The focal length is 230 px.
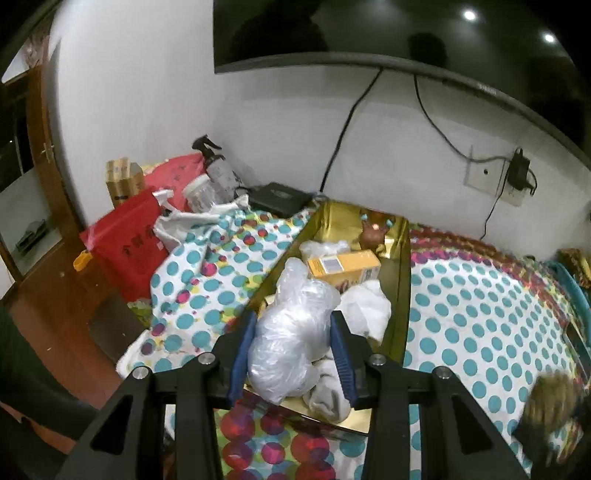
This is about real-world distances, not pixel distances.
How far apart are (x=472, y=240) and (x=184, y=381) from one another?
0.56 m

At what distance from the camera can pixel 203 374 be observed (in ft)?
0.22

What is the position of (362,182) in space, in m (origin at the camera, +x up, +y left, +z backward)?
(0.153, -0.150, -0.452)

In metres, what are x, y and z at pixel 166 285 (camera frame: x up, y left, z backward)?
(-0.050, 0.203, -0.326)

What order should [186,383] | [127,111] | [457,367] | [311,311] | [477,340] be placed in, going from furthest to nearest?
[127,111]
[477,340]
[457,367]
[311,311]
[186,383]

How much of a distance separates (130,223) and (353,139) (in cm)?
44.9

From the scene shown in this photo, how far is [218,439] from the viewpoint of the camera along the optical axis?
150mm

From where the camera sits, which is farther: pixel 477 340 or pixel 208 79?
pixel 208 79

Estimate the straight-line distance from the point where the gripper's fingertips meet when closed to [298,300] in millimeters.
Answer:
14

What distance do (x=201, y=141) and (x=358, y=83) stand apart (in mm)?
374

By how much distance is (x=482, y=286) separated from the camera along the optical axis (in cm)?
28.8

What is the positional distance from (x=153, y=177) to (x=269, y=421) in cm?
58.8

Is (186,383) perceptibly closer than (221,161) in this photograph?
Yes

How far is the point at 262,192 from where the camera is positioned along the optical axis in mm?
475

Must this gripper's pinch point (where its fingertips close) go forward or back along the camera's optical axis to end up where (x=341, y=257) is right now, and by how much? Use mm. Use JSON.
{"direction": "forward", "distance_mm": 135}

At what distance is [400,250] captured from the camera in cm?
35.0

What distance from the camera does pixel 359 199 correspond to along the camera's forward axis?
476 mm

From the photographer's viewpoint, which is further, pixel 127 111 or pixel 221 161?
pixel 127 111

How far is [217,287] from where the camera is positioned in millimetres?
304

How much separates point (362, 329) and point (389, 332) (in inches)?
2.84

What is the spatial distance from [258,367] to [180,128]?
659mm

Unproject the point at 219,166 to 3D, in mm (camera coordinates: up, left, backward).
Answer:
(204, 166, -479)

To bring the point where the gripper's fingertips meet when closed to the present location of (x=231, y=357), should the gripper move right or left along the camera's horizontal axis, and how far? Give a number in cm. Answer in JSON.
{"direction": "left", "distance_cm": 2.3}

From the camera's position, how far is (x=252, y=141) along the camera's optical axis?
0.48 m

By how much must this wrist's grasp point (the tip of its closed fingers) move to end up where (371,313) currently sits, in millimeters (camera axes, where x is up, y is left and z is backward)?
(-23, -79, -80)

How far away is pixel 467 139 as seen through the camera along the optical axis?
29.8 centimetres

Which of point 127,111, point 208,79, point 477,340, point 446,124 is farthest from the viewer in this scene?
point 127,111
